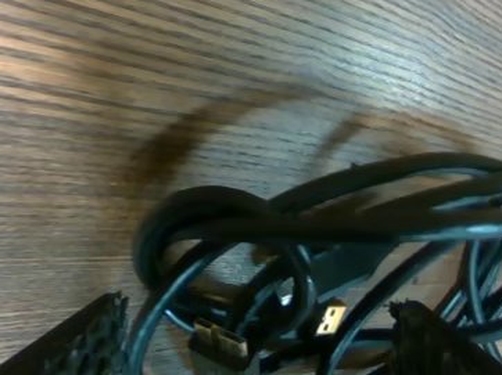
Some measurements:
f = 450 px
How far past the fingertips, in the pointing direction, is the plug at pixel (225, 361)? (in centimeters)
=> approx. 0.8 centimeters
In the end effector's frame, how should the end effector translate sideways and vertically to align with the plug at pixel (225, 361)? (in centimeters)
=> 1.0 centimeters to the left, 2.3 centimeters down
